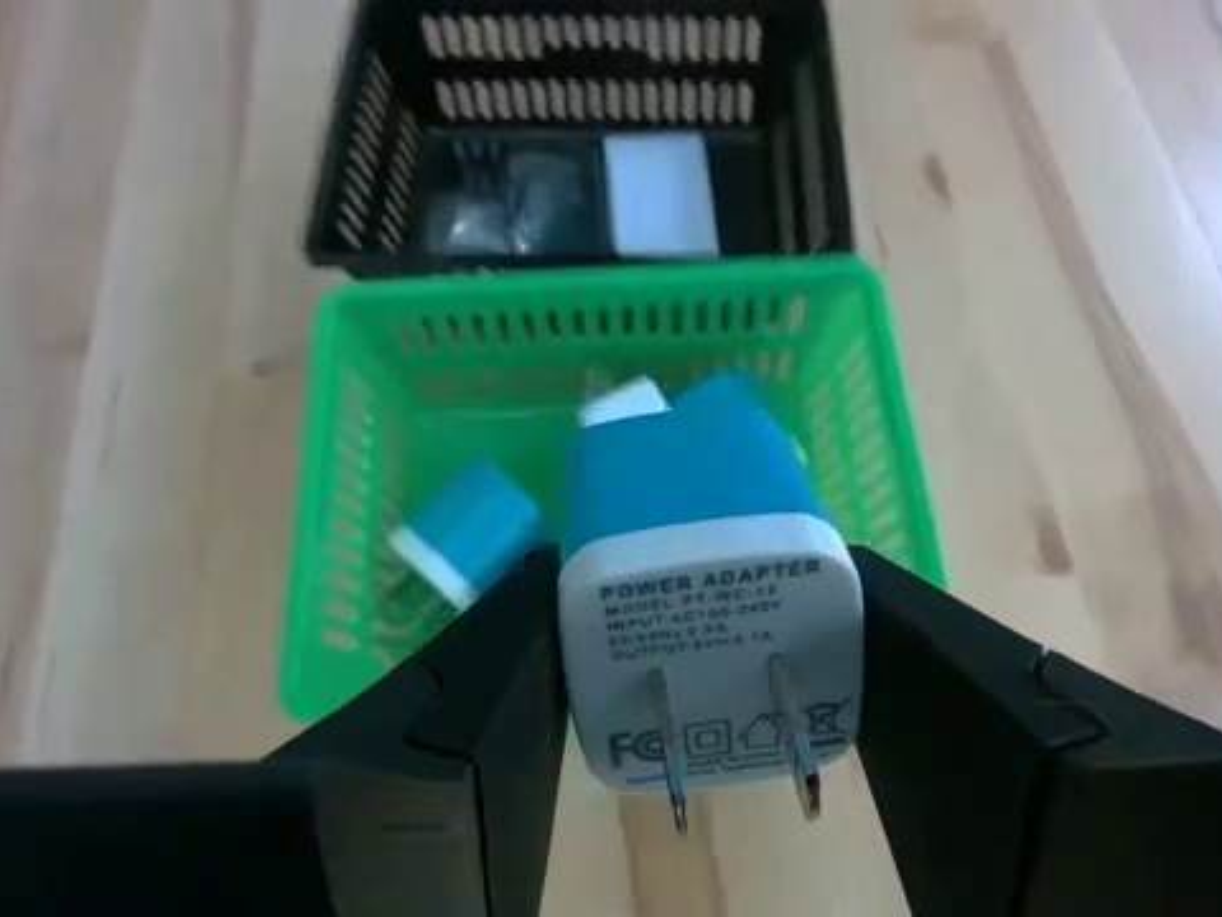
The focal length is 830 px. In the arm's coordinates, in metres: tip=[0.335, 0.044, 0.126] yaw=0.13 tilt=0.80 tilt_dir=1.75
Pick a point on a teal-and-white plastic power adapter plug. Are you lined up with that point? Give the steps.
Teal-and-white plastic power adapter plug: pixel (693, 592)
Where the gripper would land if lowered straight down: (723, 593)
Offset right in the picture: about -0.004 m
Offset up in the picture: about -0.007 m
Picture right, in the arm's axes = (cos(yaw), sin(yaw)) = (cos(0.13), sin(0.13)) = (0.992, 0.130)
Picture up, in the arm's axes = (-sin(yaw), cos(yaw)) = (-0.130, 0.992)
Move = offset right * picture right + offset up * picture up = -0.004 * (0.992, 0.130) + (-0.007) * (-0.130, 0.992) = (-0.003, -0.007) m
New position = tip + move = (0.335, 0.044) + (-0.003, -0.007) = (0.332, 0.037) m
Distance to move = sqrt((-0.003)^2 + (-0.007)^2) = 0.008 m
Lined up (within 0.02 m)? 0.008 < 0.02, so yes
